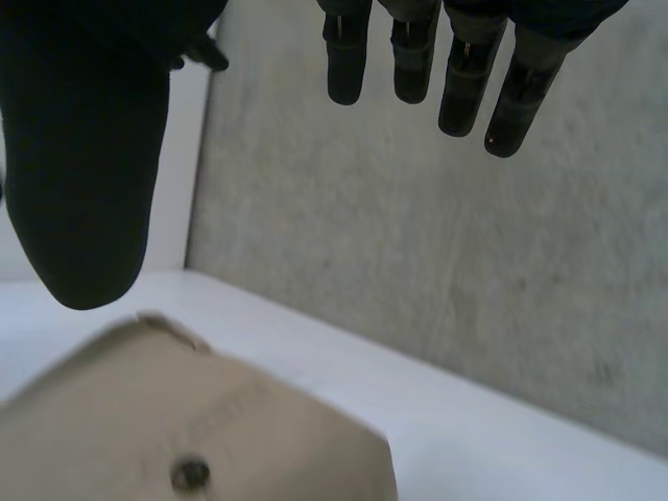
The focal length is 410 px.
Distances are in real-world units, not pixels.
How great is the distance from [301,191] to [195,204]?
0.948ft

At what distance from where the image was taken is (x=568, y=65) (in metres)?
0.497

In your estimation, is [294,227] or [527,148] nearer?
[527,148]

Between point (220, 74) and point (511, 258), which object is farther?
point (220, 74)

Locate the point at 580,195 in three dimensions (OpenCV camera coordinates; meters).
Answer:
(0.303, -0.062, 0.494)

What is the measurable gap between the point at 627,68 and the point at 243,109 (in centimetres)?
62.0

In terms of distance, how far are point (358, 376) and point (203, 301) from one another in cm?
31.2

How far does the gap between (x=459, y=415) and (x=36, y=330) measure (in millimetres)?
498

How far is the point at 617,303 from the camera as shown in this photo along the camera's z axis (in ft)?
1.562

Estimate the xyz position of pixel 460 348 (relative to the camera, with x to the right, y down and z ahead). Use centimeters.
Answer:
(18.4, 14.3, 58.1)

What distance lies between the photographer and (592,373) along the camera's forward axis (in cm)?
49.2

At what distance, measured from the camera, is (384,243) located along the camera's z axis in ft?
2.113

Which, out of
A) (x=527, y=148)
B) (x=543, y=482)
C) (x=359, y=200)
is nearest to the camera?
(x=543, y=482)

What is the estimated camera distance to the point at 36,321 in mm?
492

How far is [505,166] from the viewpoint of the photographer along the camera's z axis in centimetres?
54.2

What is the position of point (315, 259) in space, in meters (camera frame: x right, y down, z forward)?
(-0.025, 0.021, 0.719)

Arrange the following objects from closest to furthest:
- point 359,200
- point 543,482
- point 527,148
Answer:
point 543,482, point 527,148, point 359,200

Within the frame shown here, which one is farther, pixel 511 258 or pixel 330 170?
pixel 330 170

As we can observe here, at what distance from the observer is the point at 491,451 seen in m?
0.411

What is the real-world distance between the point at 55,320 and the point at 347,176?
45.7cm

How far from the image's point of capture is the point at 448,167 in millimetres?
585

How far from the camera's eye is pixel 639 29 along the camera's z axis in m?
0.458

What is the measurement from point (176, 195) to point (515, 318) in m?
0.671
